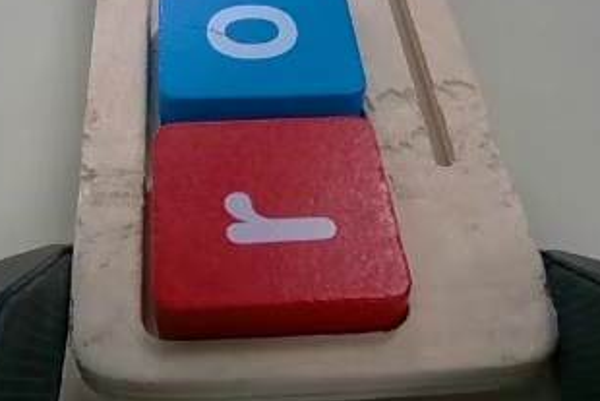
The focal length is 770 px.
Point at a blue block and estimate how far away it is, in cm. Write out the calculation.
Pixel: (254, 47)
Opposite edges: (159, 49), (354, 41)
Size in pixels = √((354 - 159)² + (49 - 41)²) = 195 px
Real size ≈ 3.0 cm
Depth = focal length · real size / size in pixels = 770 · 3.0 / 195 = 11.8 cm
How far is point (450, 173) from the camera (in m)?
0.11
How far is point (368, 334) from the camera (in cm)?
9.1
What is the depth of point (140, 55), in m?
0.12
